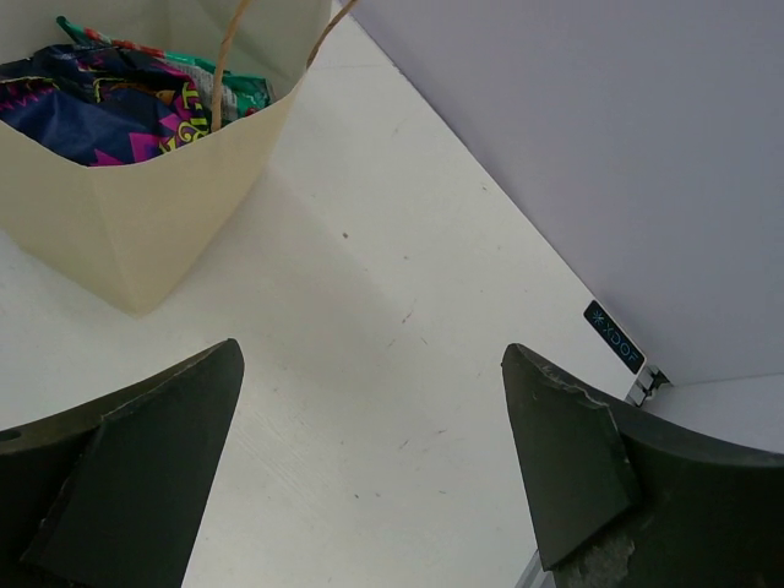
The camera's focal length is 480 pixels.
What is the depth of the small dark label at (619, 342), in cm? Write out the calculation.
Physical span ~ 11.2 cm
Edges: (588, 306), (641, 367)
Span in pixels = sqrt((641 - 588)**2 + (367 - 306)**2) = 81 px
Distance from the camera = focal length * physical span / span in pixels = 480 * 11.2 / 81 = 66.4 cm
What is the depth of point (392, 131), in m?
0.589
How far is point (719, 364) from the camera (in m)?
0.588
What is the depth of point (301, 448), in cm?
45.0
